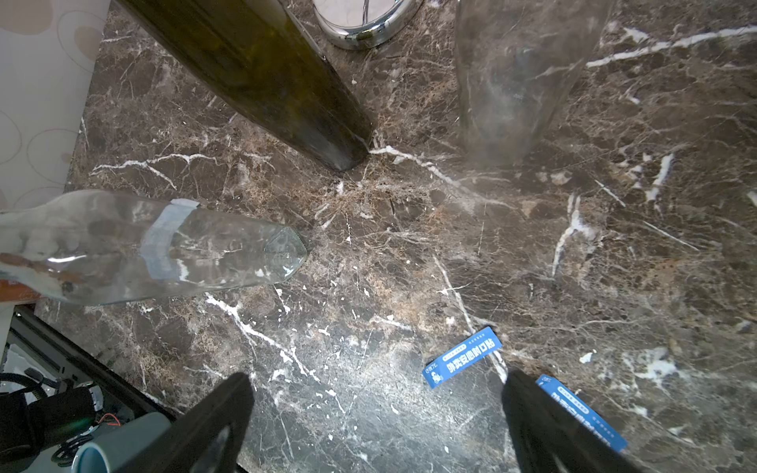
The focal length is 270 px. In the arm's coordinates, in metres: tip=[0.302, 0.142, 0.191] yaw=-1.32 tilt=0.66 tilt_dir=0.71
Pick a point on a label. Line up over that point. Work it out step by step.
Label: at (482, 343)
Where the gripper would land: (437, 311)
Gap right in the image ~ 0.041 m
Gap up in the image ~ -0.026 m
Image right, in the arm's axes = (cos(yaw), sin(yaw)) = (cos(-1.32), sin(-1.32)) = (0.248, -0.969)
Image up, in the arm's axes = (-sin(yaw), cos(yaw)) = (0.969, 0.248)
Move = gap right * image right + gap up * image up = 0.041 * (0.248, -0.969) + (-0.026) * (0.969, 0.248) = (-0.015, -0.046) m
Target = tip + move = (0.302, 0.142) + (-0.015, -0.046) = (0.287, 0.096) m
Distance to move = sqrt((-0.015)**2 + (-0.046)**2) = 0.048 m
Lined up before moving (within 0.02 m)? 0.048 >= 0.02, so no
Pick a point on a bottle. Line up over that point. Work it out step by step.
Bottle: at (88, 229)
Where the gripper would land: (437, 311)
Gap right in the image ~ -0.167 m
Gap up in the image ~ 0.057 m
Image right, in the arm's axes = (cos(yaw), sin(yaw)) = (cos(-1.32), sin(-1.32)) = (0.248, -0.969)
Image up, in the arm's axes = (-sin(yaw), cos(yaw)) = (0.969, 0.248)
Move = gap right * image right + gap up * image up = -0.167 * (0.248, -0.969) + 0.057 * (0.969, 0.248) = (0.014, 0.176) m
Target = tip + move = (0.302, 0.142) + (0.014, 0.176) = (0.316, 0.318) m
Distance to move = sqrt(0.014**2 + 0.176**2) = 0.177 m
Lined up before moving (within 0.02 m)? 0.177 >= 0.02, so no
